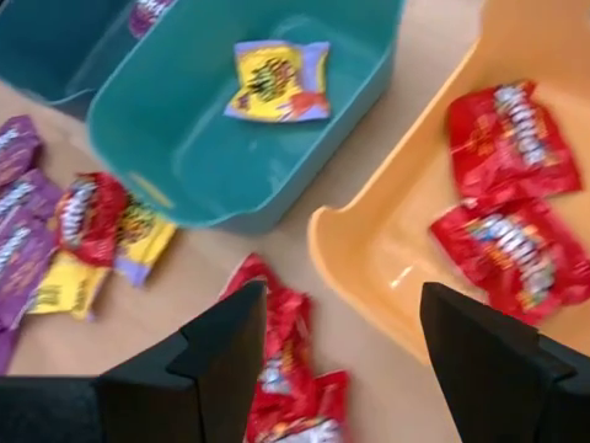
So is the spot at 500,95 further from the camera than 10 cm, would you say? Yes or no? Yes.
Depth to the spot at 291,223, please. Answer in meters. 0.291 m.
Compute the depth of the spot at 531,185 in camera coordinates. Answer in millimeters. 236 mm.
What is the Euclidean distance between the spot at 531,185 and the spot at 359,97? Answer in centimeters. 11.8 cm.
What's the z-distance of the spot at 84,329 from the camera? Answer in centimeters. 31.9 cm.
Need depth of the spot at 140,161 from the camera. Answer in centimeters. 29.2 cm.
